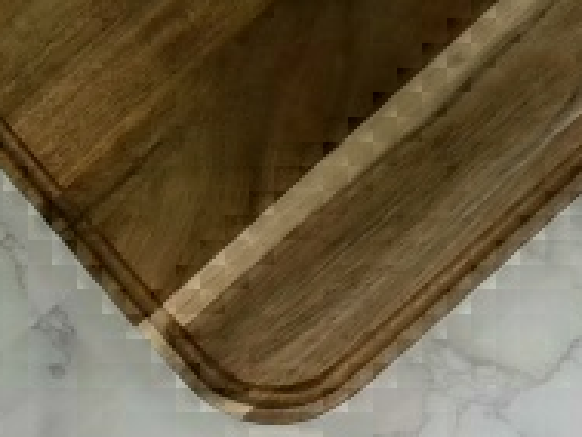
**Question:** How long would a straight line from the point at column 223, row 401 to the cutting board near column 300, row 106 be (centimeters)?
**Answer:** 14 centimetres

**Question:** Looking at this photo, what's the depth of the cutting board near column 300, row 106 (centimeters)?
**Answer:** 44 centimetres

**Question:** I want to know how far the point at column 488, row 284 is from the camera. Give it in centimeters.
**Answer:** 43 centimetres

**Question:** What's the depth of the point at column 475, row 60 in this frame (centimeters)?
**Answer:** 42 centimetres

